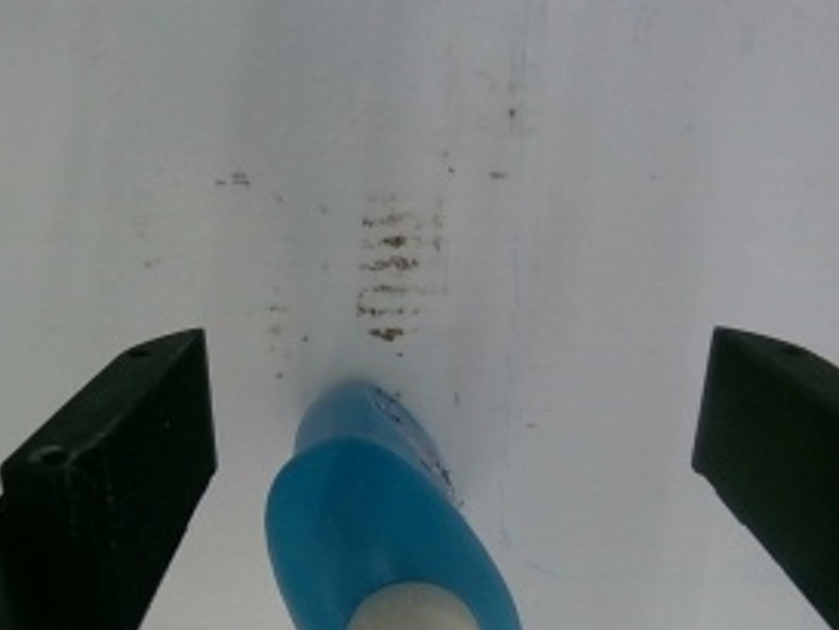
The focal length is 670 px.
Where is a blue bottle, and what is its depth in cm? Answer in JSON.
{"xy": [394, 594], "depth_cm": 15.2}
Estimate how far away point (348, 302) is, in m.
0.329
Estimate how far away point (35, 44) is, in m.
0.319
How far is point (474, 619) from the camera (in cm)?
15.4
